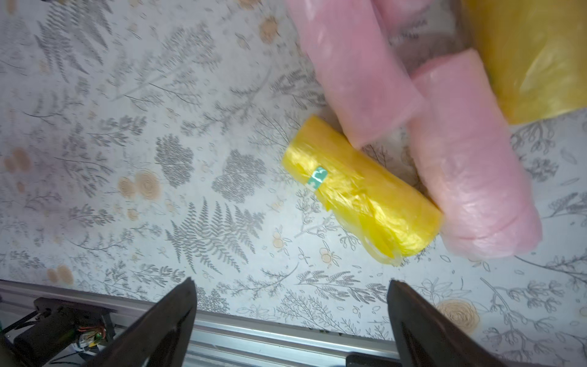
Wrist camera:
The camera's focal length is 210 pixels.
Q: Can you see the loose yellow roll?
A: yes
